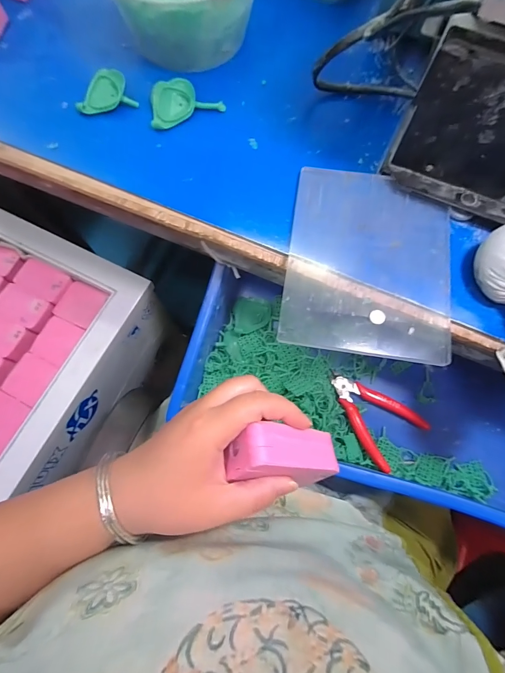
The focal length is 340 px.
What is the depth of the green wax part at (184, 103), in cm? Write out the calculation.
Endpoints: (151, 126), (223, 103)
True size ≈ 7.5 cm
Apparent size = √((223 - 151)² + (126 - 103)²) = 76 px
Distance = focal length · true size / apparent size = 340 · 7.5 / 76 = 33.6 cm
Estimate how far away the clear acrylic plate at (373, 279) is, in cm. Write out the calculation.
Endpoints: (366, 173), (366, 355)
True size ≈ 15.5 cm
Apparent size = 355 - 173 = 182 px
Distance = focal length · true size / apparent size = 340 · 15.5 / 182 = 29.0 cm
